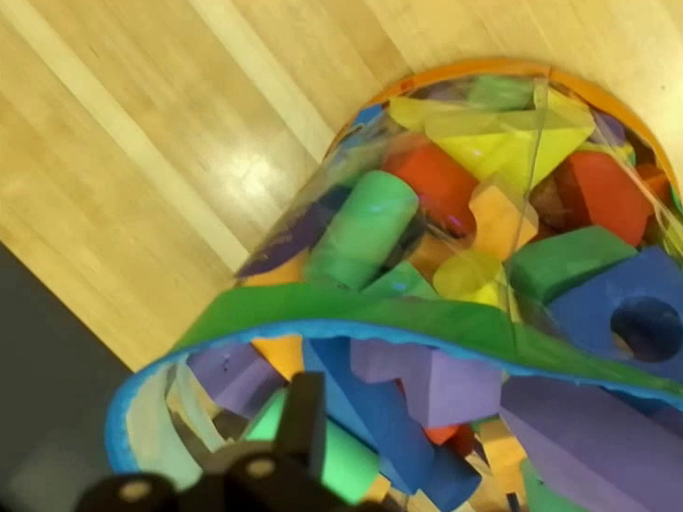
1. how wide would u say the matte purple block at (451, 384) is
Around 4.2 cm across.
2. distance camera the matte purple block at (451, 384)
The matte purple block at (451, 384) sits about 29.0 cm away.
